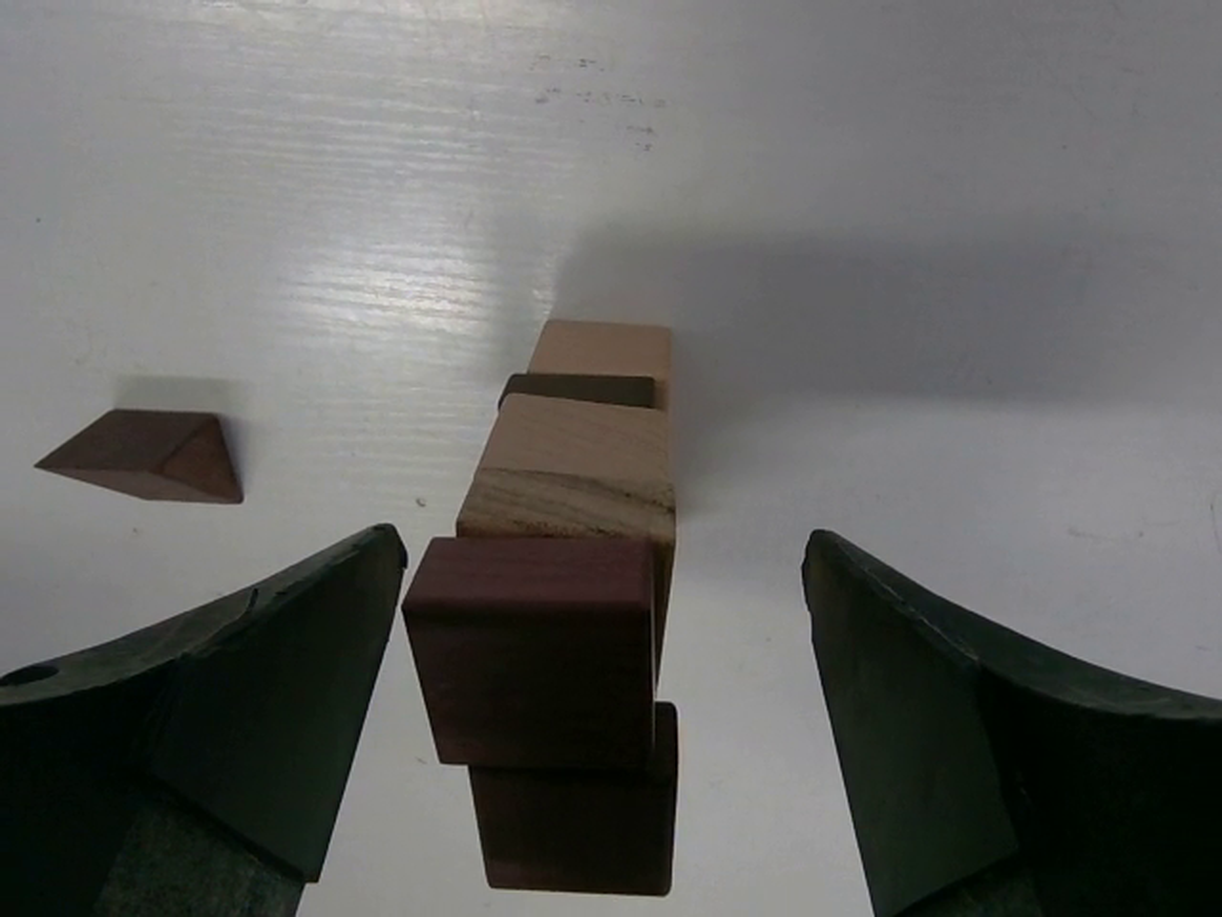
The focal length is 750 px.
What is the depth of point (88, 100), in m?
0.158
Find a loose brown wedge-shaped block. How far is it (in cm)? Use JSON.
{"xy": [142, 459], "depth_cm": 17.8}
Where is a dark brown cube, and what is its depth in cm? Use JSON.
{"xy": [535, 650], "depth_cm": 9.1}
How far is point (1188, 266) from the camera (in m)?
0.164
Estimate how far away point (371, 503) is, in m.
0.209
